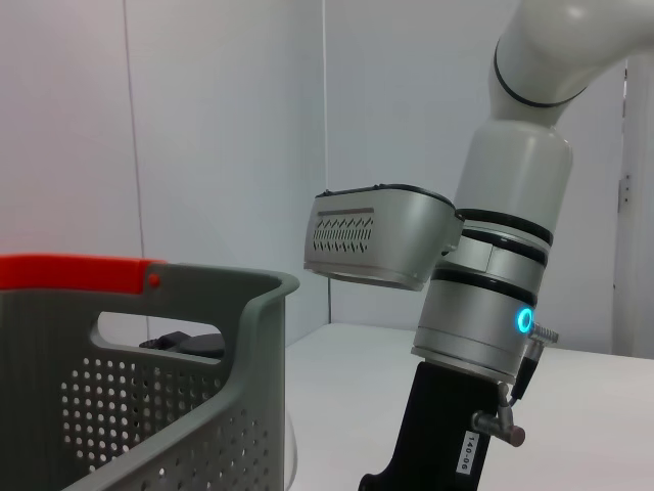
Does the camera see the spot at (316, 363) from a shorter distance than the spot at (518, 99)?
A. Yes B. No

B

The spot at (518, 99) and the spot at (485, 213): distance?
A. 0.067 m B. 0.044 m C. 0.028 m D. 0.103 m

A

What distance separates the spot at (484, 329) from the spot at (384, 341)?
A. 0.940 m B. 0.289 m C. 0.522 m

C

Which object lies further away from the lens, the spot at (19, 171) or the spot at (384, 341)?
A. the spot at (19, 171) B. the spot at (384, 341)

B

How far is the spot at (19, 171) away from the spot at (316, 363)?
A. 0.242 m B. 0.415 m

B

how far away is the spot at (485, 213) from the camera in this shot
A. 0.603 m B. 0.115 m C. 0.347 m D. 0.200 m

C

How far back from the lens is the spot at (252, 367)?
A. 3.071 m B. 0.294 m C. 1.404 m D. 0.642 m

B

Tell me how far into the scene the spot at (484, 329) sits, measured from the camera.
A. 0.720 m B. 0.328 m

B

